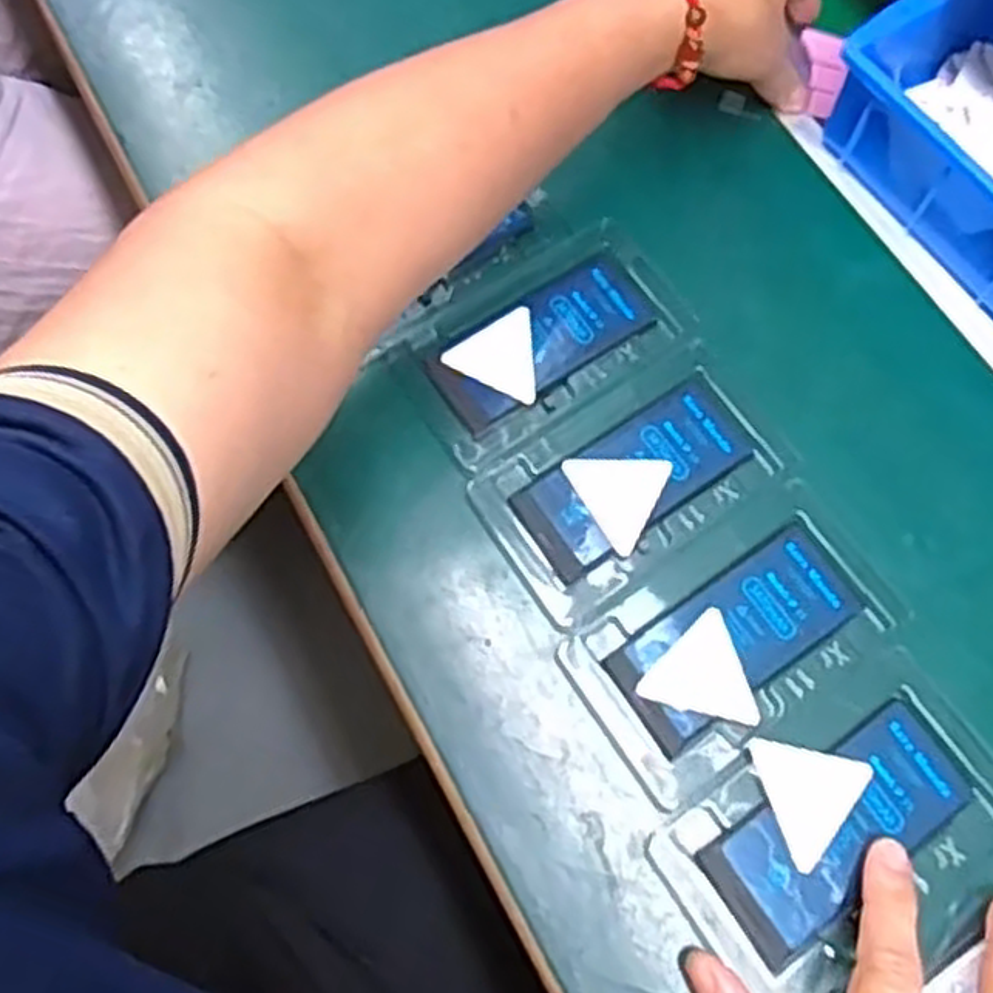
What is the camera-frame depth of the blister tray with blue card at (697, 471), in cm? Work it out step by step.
Opposite edges: (512, 561), (735, 409)
Real size across the view ~ 11.5 cm
Size in the image = sqrt((735 - 512)**2 + (561 - 409)**2) = 270 px
Focal length ~ 1040 px
Distance = focal length * real size / size in the image = 1040 * 11.5 / 270 = 44.3 cm
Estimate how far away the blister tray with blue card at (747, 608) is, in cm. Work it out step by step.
Opposite edges: (608, 732), (832, 551)
Real size across the view ~ 11.5 cm
Size in the image = sqrt((832 - 608)**2 + (732 - 551)**2) = 288 px
Distance = focal length * real size / size in the image = 1040 * 11.5 / 288 = 41.5 cm
